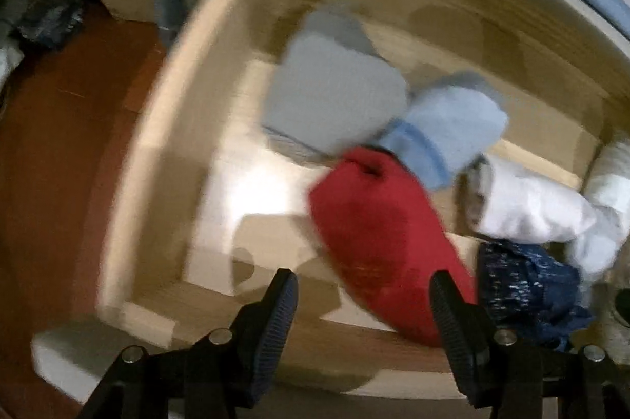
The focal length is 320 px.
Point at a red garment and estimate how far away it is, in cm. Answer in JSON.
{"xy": [380, 229], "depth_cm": 15.1}
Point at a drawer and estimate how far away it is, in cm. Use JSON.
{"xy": [209, 213], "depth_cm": 17.6}
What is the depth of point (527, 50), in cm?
25.3
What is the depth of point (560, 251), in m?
0.201
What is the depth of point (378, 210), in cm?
15.0
